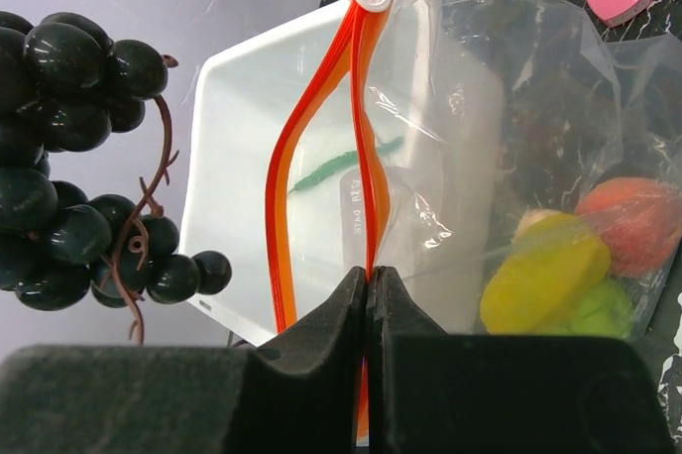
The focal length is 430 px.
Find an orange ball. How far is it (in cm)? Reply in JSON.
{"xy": [632, 208], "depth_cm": 30.5}
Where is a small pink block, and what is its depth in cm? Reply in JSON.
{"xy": [610, 8], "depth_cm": 32.8}
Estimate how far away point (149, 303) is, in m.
0.671
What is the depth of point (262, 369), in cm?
4.1
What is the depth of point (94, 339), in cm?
62.6
